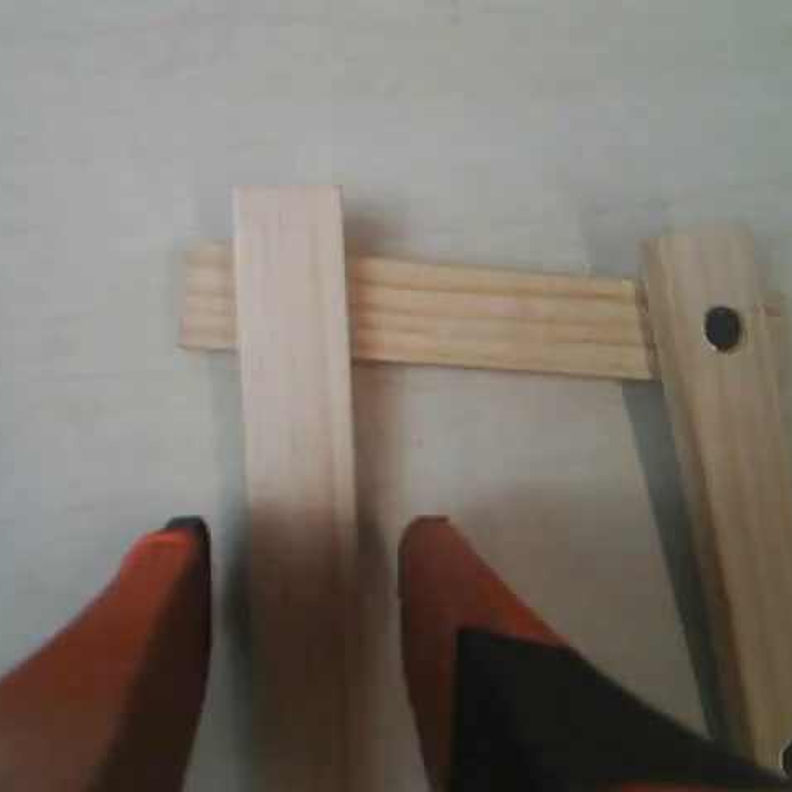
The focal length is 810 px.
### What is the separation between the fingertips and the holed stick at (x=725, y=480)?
7.3 cm

